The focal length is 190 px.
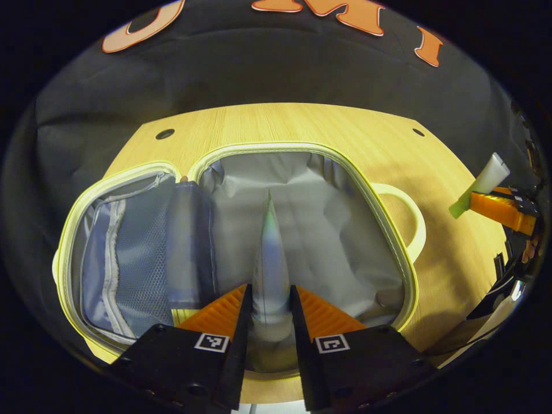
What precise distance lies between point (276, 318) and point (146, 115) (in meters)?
0.67

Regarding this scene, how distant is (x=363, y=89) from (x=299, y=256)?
60.8cm

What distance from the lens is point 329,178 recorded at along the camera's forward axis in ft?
0.89

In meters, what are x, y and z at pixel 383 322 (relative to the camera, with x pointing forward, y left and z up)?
(0.132, -0.114, -0.136)

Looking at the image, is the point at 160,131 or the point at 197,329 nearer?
the point at 197,329

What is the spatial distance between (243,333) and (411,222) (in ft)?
1.04

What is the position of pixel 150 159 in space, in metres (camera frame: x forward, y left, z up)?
(0.342, 0.289, 0.127)

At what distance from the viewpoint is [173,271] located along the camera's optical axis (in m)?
0.14

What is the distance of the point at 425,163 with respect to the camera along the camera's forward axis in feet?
1.23

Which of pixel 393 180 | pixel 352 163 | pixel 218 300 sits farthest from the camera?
pixel 393 180

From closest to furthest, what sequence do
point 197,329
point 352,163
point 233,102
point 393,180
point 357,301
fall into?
point 197,329 < point 357,301 < point 352,163 < point 393,180 < point 233,102

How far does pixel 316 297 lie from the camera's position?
11.9cm

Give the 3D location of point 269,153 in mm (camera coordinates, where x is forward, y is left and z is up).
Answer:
(259, 9, 88)

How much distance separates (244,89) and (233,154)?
0.35 metres

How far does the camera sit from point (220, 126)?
41.7 cm

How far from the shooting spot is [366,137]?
0.41m

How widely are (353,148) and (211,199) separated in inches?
13.06

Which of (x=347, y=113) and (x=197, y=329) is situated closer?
(x=197, y=329)

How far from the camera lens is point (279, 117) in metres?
0.45

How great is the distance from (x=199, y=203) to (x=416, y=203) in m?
0.38

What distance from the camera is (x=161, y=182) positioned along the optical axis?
23.6 centimetres

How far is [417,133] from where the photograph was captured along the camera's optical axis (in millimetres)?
477

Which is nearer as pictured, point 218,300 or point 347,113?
point 218,300
